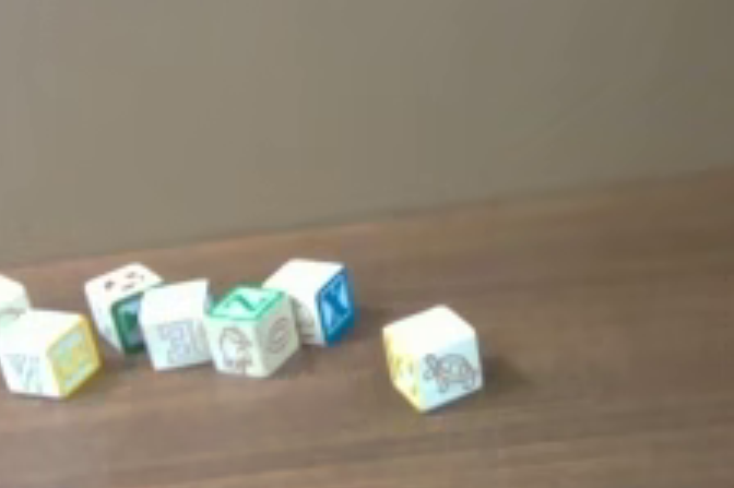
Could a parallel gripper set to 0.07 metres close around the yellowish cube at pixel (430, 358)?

yes

